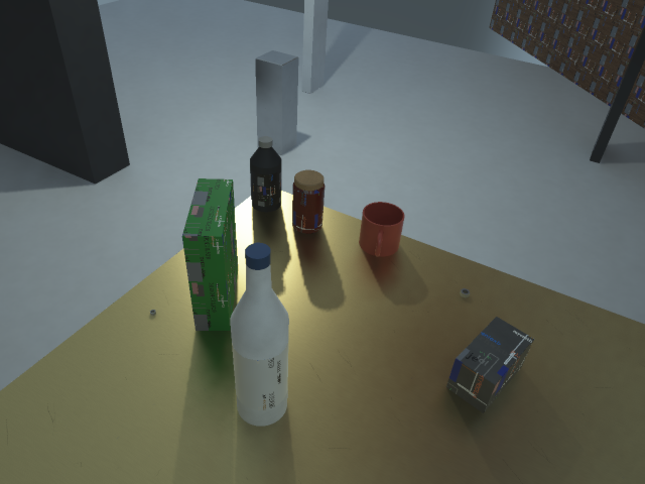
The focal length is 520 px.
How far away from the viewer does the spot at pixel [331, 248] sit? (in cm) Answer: about 109.8 cm
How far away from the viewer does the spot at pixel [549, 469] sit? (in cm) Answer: about 73.7 cm
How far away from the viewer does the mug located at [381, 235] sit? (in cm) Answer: about 103.0 cm
